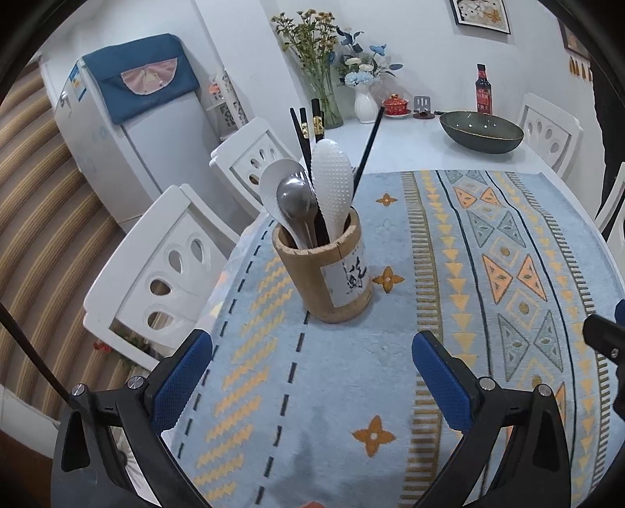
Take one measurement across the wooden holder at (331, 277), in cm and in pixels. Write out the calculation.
Real size ≈ 7.9 cm
Opposite edges: (291, 277), (365, 261)
Size in the image = √((365 − 291)² + (277 − 261)²) = 76 px
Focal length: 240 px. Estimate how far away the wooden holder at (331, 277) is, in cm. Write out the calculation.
Distance from the camera = focal length × real size / size in the image = 240 × 7.9 / 76 = 24.9 cm
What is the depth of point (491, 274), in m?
0.259
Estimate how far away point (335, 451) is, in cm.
18.6
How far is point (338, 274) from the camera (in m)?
0.231
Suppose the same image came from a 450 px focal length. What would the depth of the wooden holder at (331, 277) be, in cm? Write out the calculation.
Distance from the camera = focal length × real size / size in the image = 450 × 7.9 / 76 = 46.8 cm
